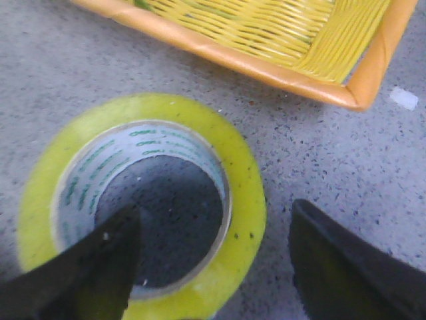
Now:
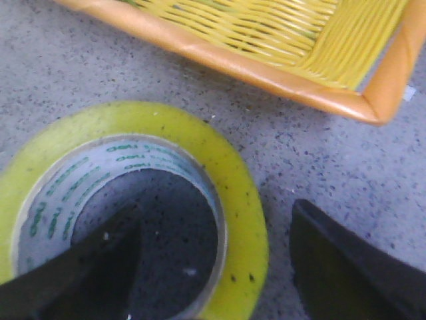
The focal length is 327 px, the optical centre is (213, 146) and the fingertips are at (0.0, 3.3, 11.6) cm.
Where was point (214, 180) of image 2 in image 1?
[221, 157]
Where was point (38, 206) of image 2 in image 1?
[73, 179]
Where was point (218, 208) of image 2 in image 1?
[224, 180]
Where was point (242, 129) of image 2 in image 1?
[245, 121]
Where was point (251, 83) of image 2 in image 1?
[252, 77]
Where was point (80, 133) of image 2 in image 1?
[109, 119]
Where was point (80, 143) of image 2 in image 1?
[109, 127]
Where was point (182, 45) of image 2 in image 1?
[194, 45]
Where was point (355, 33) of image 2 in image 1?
[343, 36]
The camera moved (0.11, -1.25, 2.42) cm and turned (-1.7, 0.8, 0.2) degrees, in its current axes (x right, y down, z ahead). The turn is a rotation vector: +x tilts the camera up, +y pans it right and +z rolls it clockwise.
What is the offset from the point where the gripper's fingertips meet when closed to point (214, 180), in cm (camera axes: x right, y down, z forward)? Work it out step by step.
Match in image 1: (221, 157)
Lens distortion: small
Without the rotation = (221, 157) rotated by (1.7, -0.8, -0.2) degrees = (216, 147)
Disparity in y = 147 - 180 = -33 px
Pixels from centre = 147 - 146 = 1 px
Depth = (focal length * move down - pixels from centre * move ahead) / disparity = (327 * (-1.25) - 1 * 2.42) / (-33) = (-408.75 - 2.42) / (-33) = -411.17 / (-33) = 12.5 cm
Right of the camera = (x - centre x) * depth / focal length = (214 - 213) * 12.5 / 327 = 0.0 cm
Down from the camera = (y - centre y) * depth / focal length = (180 - 146) * 12.5 / 327 = 1.3 cm
From the fingertips = (right, down, depth) - fingertips = (0.0, 1.3, 12.5) - (0.0, 3.3, 11.6) = (0.0, -2.0, 0.9) cm
If I closed now, would that point be between the fingertips? no
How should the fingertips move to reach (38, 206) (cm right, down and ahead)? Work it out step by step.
Match in image 1: (73, 179)
Lens distortion: small
Without the rotation = (73, 179) rotated by (1.7, -0.8, -0.2) degrees = (68, 170)
Disparity in y = 170 - 206 = -36 px
Pixels from centre = 170 - 146 = 24 px
Depth = (focal length * move down - pixels from centre * move ahead) / disparity = (327 * (-1.25) - 24 * 2.42) / (-36) = (-408.75 - 58.08) / (-36) = -466.83 / (-36) = 13.0 cm
Right of the camera ≈ -6.8 cm
Down from the camera ≈ 2.3 cm
From the fingertips = (right, down, depth) - fingertips = (-6.8, 2.3, 13.0) - (0.0, 3.3, 11.6) = (-6.8, -1.0, 1.4) cm
If I closed now, would that point be between the fingertips? no
